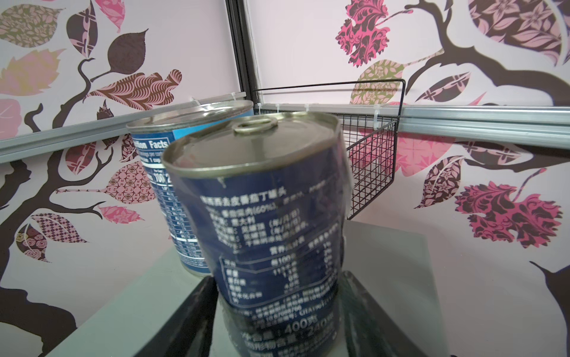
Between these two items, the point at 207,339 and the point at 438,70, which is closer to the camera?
the point at 207,339

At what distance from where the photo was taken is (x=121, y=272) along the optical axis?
45.5 centimetres

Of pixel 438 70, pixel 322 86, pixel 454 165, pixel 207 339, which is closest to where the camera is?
pixel 207 339

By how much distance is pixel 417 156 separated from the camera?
0.959 ft

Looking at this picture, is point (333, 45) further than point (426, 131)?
Yes

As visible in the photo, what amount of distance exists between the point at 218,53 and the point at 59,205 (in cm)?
42.5

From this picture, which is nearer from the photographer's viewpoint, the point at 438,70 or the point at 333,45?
the point at 438,70

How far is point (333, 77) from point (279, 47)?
0.475 ft

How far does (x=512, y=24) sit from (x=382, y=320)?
28.6 cm

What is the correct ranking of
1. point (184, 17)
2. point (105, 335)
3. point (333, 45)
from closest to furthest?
point (105, 335)
point (333, 45)
point (184, 17)

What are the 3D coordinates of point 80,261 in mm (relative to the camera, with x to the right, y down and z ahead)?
(-398, 177, 405)

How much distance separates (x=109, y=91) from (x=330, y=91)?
0.41 m

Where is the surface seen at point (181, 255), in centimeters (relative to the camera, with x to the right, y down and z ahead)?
(-7.3, 6.2, 15.4)

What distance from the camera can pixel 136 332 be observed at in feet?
0.42

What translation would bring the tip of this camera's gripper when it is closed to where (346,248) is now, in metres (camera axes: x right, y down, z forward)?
(0.058, 0.010, 0.069)

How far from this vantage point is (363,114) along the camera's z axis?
29.7 cm

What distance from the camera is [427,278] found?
0.435ft

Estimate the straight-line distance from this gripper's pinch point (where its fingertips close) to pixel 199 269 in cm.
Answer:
8.3

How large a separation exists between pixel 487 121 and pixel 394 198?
6.36 inches

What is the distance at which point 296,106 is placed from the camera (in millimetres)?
401

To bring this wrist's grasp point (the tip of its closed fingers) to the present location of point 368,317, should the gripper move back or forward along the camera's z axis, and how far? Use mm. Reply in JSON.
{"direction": "back", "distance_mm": 28}

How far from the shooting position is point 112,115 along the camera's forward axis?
1.251ft

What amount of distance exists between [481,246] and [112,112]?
63.1 cm

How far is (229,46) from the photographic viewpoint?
0.48 m

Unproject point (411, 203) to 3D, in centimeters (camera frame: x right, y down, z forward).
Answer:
(21.7, 5.1, 32.1)

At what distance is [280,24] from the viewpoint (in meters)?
0.40

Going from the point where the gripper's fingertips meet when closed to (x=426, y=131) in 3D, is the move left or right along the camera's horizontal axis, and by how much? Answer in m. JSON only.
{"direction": "right", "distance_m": 0.182}
